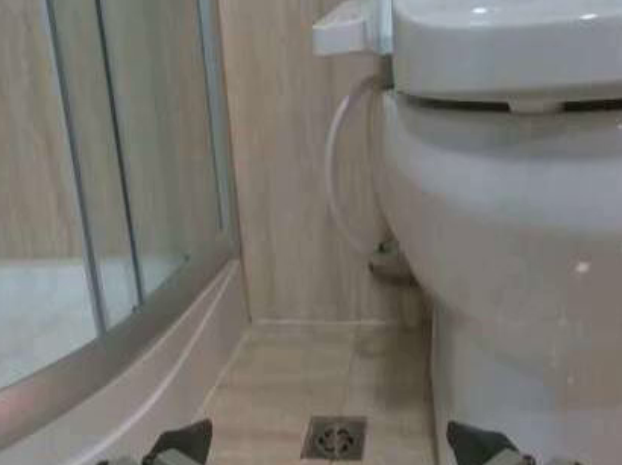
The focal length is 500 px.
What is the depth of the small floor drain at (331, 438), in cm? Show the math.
Physical size ≈ 10.2 cm
Endpoints: (305, 438), (364, 438)
Size in pixels = 364 − 305 = 59 px
Depth = focal length × physical size ÷ size in pixels = 500 × 10.2 ÷ 59 = 86.4 cm
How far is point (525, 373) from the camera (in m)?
0.51
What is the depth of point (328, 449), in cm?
82.5
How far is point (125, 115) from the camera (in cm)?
77.3
